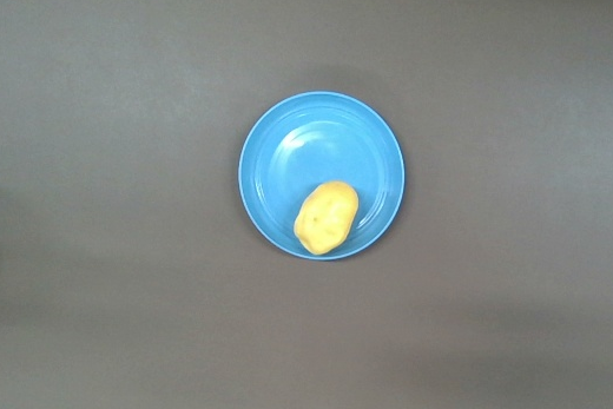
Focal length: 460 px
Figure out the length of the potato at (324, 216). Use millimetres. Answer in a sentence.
Taking its longest dimension, the potato at (324, 216) measures about 93 mm.

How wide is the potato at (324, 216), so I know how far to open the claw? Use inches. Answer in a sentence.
The potato at (324, 216) has a width of 2.5 in.

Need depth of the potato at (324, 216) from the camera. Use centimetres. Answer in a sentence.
Measured from the camera, the potato at (324, 216) is 52.9 cm away.

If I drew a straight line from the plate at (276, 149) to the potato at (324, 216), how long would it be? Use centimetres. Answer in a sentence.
The segment joining the plate at (276, 149) and the potato at (324, 216) has a length of 10.9 cm.

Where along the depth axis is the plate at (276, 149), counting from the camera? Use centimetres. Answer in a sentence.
The distance from the camera to the plate at (276, 149) is 55.9 cm.

